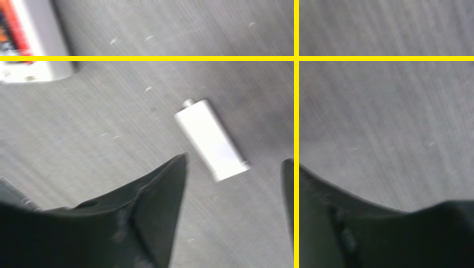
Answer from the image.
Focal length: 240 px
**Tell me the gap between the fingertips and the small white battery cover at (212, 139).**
0.030m.

